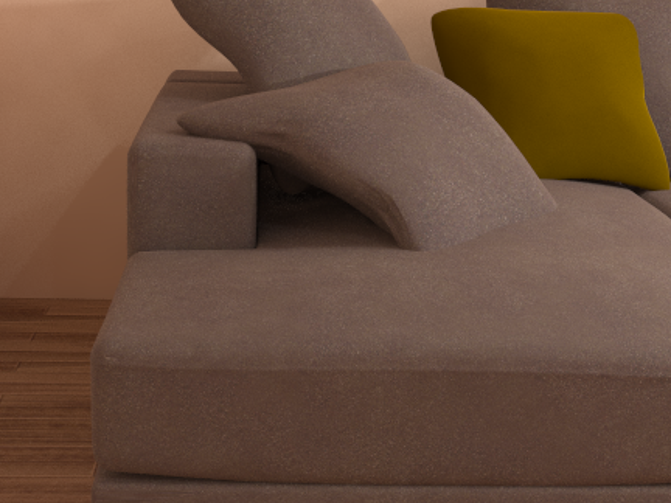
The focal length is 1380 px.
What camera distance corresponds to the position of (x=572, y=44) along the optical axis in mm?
3585

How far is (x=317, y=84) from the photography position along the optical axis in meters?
3.05

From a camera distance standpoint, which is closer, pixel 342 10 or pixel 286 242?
pixel 286 242

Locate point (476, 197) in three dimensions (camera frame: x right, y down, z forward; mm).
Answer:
(295, -112, 2885)

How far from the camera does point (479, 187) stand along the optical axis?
291 cm

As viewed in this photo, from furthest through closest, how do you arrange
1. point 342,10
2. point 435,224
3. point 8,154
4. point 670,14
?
point 8,154 > point 670,14 > point 342,10 > point 435,224

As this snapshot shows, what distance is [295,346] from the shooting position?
2.25 metres

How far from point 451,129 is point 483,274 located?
0.50 m

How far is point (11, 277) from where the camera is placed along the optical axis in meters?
4.34

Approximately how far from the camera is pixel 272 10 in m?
3.31

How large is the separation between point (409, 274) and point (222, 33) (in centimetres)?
103

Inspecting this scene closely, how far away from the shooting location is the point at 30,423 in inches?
132

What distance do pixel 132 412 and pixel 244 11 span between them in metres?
1.35

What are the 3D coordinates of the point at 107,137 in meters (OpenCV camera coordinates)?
(-0.69, -0.35, 4.24)

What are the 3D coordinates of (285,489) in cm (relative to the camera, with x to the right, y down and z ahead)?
(-8, 40, 230)

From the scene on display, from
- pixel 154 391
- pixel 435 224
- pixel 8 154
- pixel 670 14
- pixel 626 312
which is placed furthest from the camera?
pixel 8 154

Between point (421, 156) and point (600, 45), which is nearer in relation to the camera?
point (421, 156)

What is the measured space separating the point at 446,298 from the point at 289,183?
874 millimetres

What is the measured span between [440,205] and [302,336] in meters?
0.60

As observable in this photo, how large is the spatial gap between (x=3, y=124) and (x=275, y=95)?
5.10 ft

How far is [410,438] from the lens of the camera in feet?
7.49

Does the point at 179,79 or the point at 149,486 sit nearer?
the point at 149,486

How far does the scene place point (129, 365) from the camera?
7.32 ft
